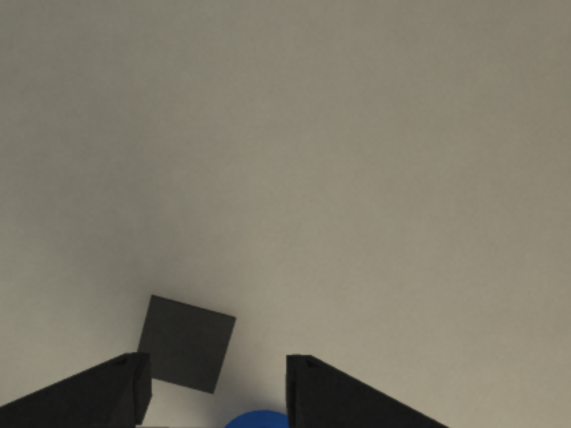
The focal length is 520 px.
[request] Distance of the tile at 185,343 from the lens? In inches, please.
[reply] 17.4 in
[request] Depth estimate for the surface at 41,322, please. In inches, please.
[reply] 17.1 in
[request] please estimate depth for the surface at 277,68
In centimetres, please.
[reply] 40.1 cm
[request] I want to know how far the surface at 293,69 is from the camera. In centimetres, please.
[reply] 40.2 cm
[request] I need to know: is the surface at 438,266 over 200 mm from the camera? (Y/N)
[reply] Y
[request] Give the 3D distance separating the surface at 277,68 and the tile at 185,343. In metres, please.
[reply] 0.243 m
